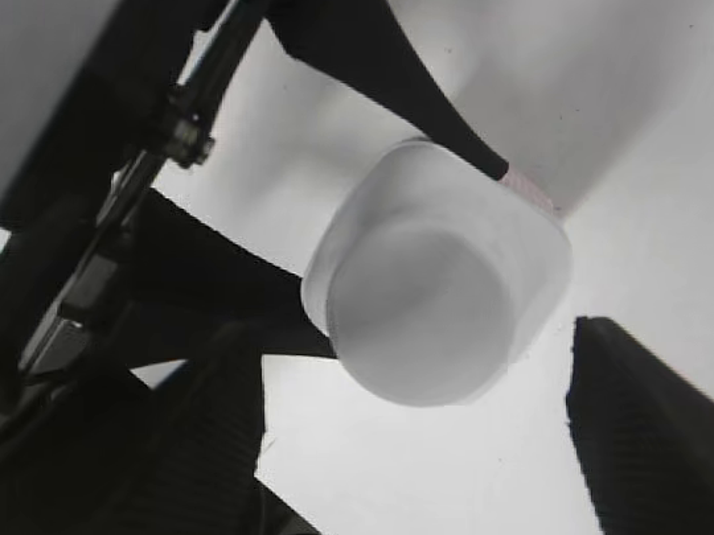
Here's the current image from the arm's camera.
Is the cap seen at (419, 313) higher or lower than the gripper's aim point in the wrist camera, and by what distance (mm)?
Up: 2 millimeters.
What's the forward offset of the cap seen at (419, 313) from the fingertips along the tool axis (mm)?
16 millimeters.
